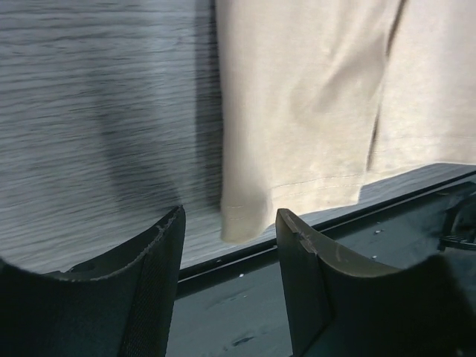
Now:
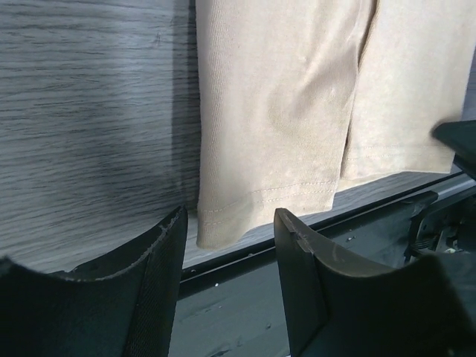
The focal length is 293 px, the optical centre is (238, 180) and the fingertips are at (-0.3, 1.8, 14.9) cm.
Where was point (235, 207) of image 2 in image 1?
[257, 202]
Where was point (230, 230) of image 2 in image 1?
[253, 224]
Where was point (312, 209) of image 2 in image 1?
[336, 203]
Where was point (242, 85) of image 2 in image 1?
[262, 82]
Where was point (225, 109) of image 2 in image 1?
[246, 107]
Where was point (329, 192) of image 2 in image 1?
[355, 186]
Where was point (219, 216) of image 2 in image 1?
[241, 211]
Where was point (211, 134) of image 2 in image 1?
[232, 132]
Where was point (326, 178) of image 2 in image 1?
[351, 171]
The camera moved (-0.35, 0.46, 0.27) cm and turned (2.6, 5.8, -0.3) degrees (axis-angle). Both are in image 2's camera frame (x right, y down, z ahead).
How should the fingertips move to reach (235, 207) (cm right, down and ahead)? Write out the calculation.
Same point in image 1: (257, 202)
Lens distortion: small
With the camera's turn undone = (257, 202) rotated by (-2.6, -5.8, 0.3) degrees = (227, 215)
Disparity in x = 227 - 235 = -8 px, too small to triangulate
Depth: about 15.7 cm
Right of the camera = (x - centre x) * depth / focal length = (235 - 238) * 15.7 / 293 = -0.2 cm
Down from the camera = (y - centre y) * depth / focal length = (207 - 180) * 15.7 / 293 = 1.4 cm
Offset = (right, down, depth) - fingertips = (-0.2, 1.4, 15.7) - (-0.3, 1.8, 14.9) = (0.1, -0.4, 0.8) cm
Would closing now pinch that exact spot? maybe
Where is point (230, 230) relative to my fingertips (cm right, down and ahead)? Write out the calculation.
Same point in image 1: (253, 224)
Lens distortion: small
With the camera's turn undone = (253, 224) rotated by (-2.6, -5.8, 0.3) degrees = (223, 238)
Disparity in y = 238 - 230 = 8 px, too small to triangulate
Depth: about 15.9 cm
Right of the camera = (x - centre x) * depth / focal length = (230 - 238) * 15.9 / 293 = -0.4 cm
Down from the camera = (y - centre y) * depth / focal length = (230 - 180) * 15.9 / 293 = 2.7 cm
Offset = (right, down, depth) - fingertips = (-0.4, 2.7, 15.9) - (-0.3, 1.8, 14.9) = (-0.1, 0.9, 1.0) cm
Would closing now pinch that exact spot? maybe
